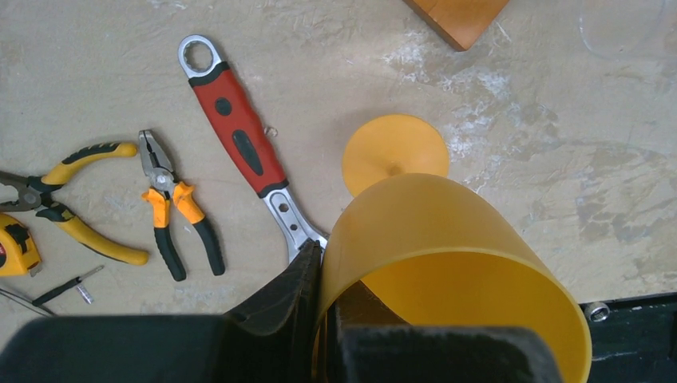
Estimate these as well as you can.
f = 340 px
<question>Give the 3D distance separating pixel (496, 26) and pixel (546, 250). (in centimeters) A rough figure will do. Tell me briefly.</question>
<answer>That's roughly 22 centimeters.</answer>
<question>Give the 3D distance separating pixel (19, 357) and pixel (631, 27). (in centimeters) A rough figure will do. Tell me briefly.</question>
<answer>That's roughly 38 centimeters.</answer>
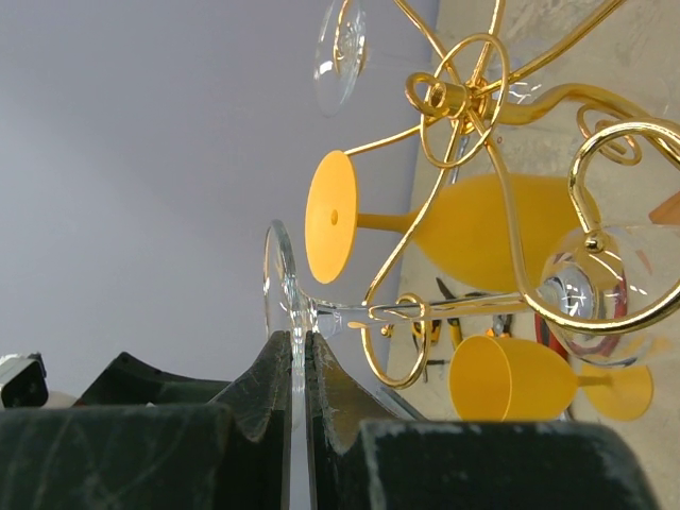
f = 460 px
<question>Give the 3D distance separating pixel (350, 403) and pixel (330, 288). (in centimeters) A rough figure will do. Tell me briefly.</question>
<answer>That's roughly 76 centimeters.</answer>
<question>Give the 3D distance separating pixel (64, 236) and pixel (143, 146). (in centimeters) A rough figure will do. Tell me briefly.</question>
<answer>That's roughly 19 centimeters.</answer>
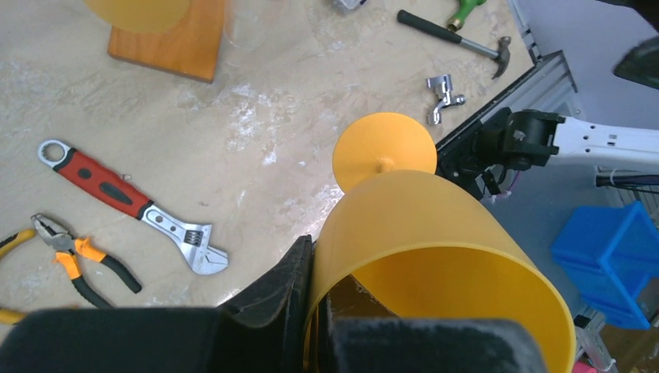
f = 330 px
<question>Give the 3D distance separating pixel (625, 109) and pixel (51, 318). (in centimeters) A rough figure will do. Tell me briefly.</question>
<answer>That's roughly 90 centimeters.</answer>
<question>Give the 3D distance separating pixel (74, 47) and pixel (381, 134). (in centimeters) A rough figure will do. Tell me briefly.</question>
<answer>That's roughly 40 centimeters.</answer>
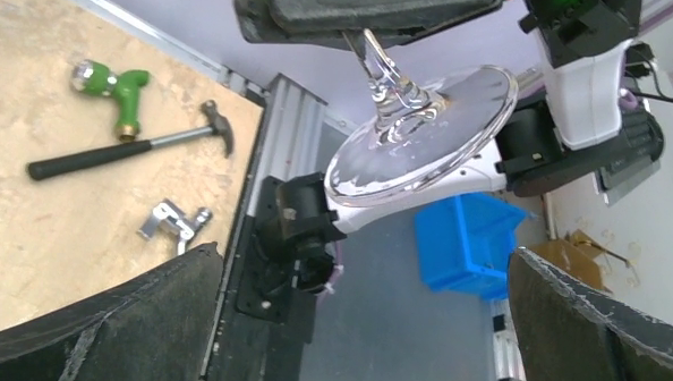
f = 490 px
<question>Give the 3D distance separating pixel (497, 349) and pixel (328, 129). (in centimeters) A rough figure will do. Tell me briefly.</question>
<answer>That's roughly 50 centimeters.</answer>
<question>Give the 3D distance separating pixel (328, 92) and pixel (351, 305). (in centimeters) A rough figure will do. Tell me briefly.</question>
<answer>That's roughly 36 centimeters.</answer>
